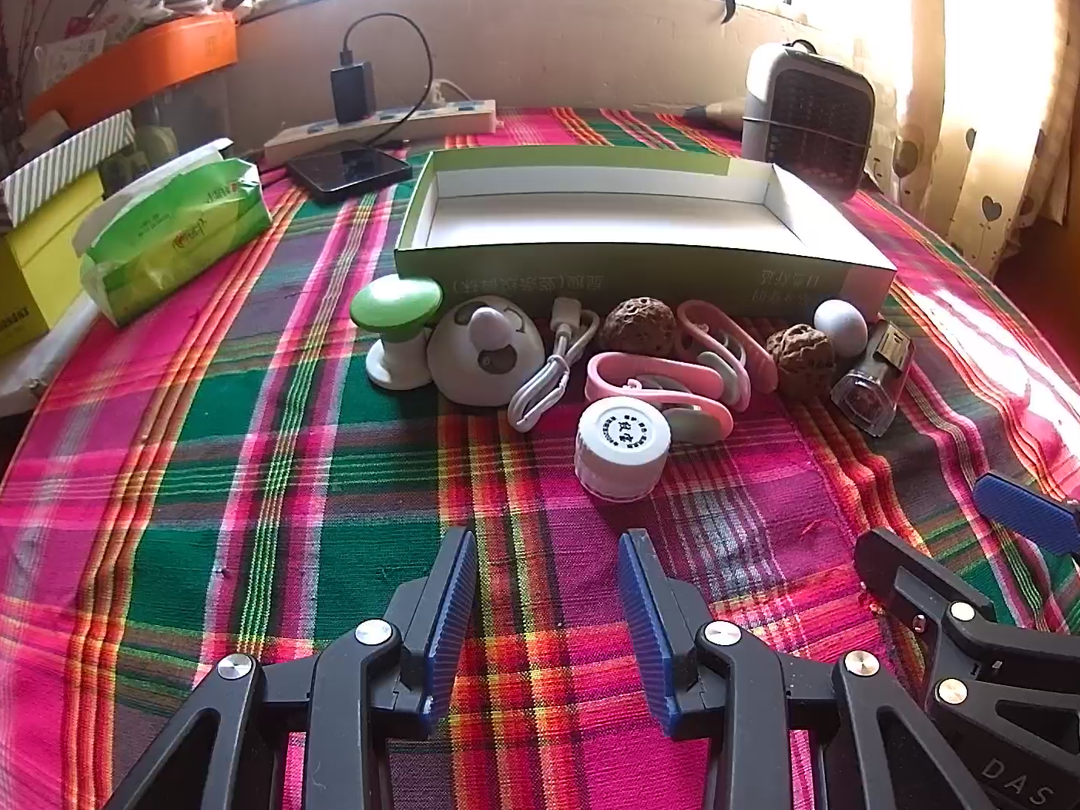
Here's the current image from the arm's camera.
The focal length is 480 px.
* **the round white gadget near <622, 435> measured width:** 2.5 cm.
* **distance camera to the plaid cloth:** 13.6 cm.
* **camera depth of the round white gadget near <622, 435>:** 12.7 cm.
